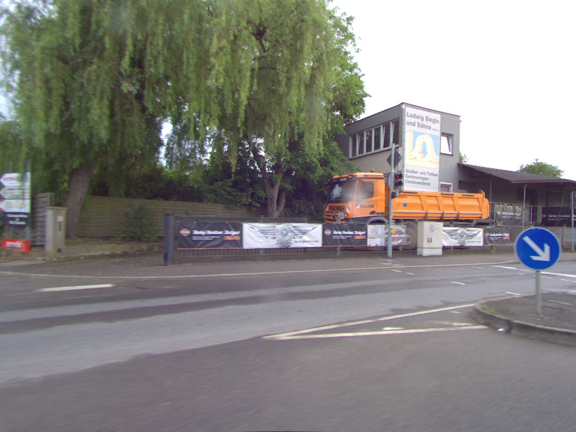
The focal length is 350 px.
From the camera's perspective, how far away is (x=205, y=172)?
83.0 ft

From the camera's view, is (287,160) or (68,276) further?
(287,160)

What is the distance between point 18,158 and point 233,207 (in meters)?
10.9

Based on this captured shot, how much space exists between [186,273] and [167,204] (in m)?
10.5

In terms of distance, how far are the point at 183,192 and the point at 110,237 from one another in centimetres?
530

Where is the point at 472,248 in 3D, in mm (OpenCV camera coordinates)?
(8634, 1459, 16650)

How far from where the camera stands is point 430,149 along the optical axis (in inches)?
893

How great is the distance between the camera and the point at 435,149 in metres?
22.9

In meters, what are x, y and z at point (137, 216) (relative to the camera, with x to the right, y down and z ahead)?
(-6.67, 0.01, 15.67)

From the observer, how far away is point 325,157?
22.4 metres

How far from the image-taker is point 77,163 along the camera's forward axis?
1391 cm

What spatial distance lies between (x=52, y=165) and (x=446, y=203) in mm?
17226

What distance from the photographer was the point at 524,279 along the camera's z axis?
947 centimetres

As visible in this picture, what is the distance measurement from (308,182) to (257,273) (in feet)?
56.8

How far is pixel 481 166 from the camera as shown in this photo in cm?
2391

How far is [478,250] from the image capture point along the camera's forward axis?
16.9m

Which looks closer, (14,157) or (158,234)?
(14,157)

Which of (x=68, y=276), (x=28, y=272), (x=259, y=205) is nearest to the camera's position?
(x=68, y=276)

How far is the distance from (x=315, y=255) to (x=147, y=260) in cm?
559

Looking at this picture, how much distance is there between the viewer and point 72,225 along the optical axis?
1424cm

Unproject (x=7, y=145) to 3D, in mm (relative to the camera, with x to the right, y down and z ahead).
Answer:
(-10948, -2642, 13770)

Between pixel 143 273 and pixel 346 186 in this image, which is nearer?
pixel 143 273

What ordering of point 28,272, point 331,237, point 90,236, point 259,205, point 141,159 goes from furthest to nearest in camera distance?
point 259,205 > point 141,159 > point 90,236 > point 331,237 > point 28,272
